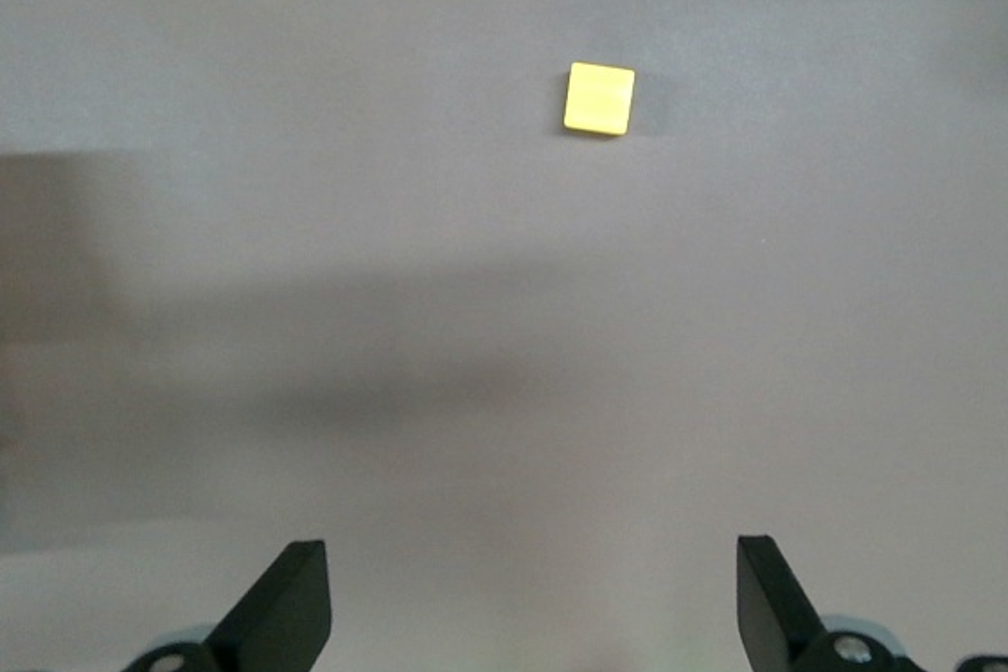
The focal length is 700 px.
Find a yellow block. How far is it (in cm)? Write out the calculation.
Position in the image: (601, 88)
Opposite edges: (594, 132), (603, 66)
Size in the image = √((603 − 594)² + (132 − 66)²) = 67 px
True size ≈ 5.1 cm
Distance from the camera = focal length × true size / size in the image = 700 × 5.1 / 67 = 53.3 cm
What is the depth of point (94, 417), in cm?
64.3
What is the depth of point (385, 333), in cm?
62.5
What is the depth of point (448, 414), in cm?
64.0
